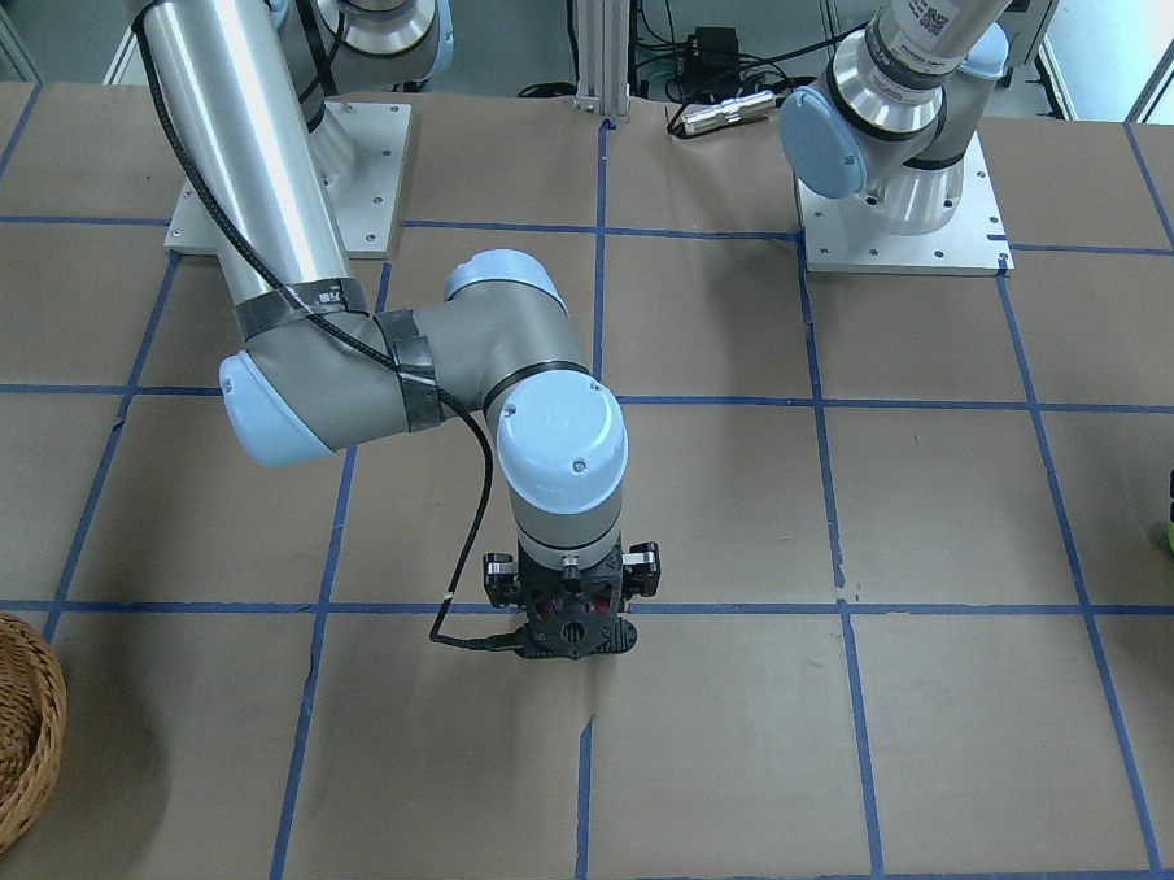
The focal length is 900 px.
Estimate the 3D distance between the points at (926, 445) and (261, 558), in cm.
67.9
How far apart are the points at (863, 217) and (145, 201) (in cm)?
86.7
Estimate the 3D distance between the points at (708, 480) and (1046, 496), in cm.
35.2
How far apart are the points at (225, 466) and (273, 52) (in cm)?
47.7
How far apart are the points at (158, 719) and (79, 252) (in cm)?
58.4
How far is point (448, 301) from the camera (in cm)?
58.5
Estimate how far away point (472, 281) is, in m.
0.59
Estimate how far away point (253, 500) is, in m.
0.90
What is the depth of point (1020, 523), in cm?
91.8
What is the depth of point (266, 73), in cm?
54.5
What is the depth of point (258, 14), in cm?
55.1
